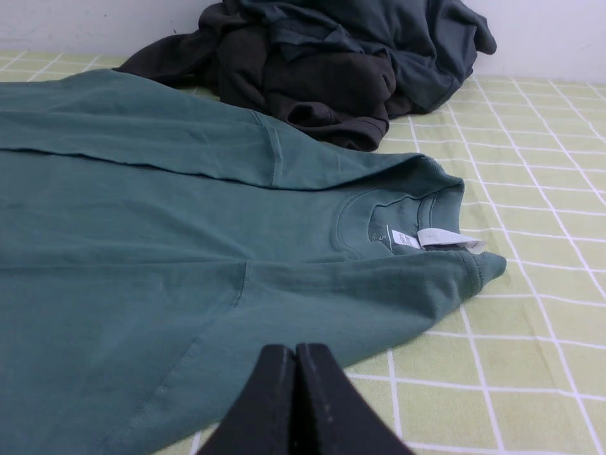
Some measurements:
Please tell me the depth of the surface at (37, 140) as seen from the camera. Measure in metres.
0.506 meters

Under 0.2 meters from the camera, the surface at (115, 301)? Reply YES or NO.
NO

What's the distance to the surface at (73, 406) from the camera position in metres?
0.277 meters

Estimate the camera's range to the surface at (509, 422). Measure in metres.
0.287 meters

